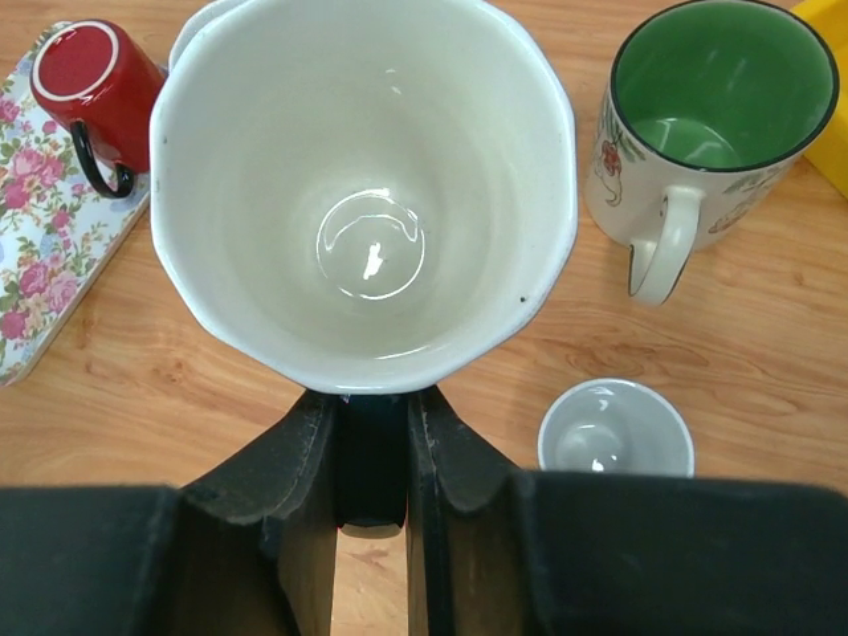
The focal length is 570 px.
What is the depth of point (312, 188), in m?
0.140
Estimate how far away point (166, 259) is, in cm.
10.6
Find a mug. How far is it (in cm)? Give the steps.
Pixel: (721, 93)
Edge pixels: (615, 61), (760, 199)
Apparent size = √((760 − 615)² + (199 − 61)²) = 200 px
Real size ≈ 10.4 cm
Depth = focal length × real size ÷ apparent size = 570 × 10.4 ÷ 200 = 29.6 cm
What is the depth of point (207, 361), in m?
0.418
